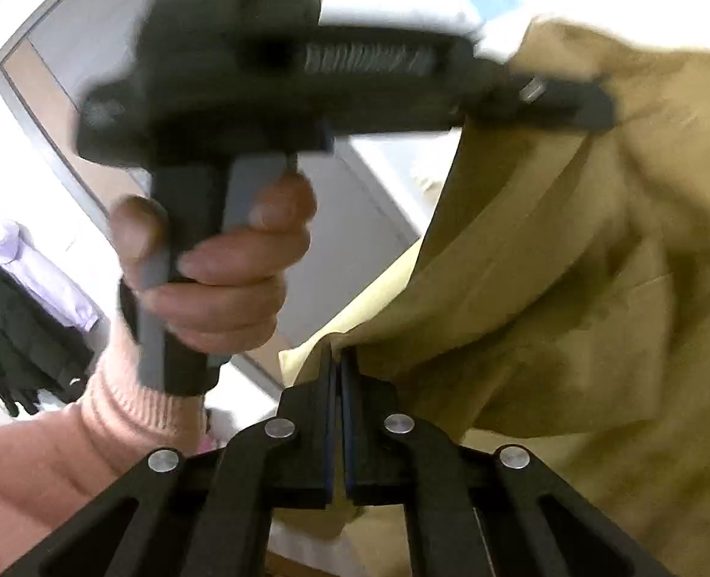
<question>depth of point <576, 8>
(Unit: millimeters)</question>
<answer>Estimated at 335 mm.</answer>
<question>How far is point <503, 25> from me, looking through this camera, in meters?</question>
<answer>0.473 m.</answer>
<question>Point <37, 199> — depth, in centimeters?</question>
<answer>Maybe 98.8 cm.</answer>
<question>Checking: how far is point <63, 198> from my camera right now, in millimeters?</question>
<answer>Its depth is about 1034 mm.</answer>
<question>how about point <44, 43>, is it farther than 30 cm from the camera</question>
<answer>Yes.</answer>
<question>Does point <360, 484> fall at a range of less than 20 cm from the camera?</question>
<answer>Yes.</answer>
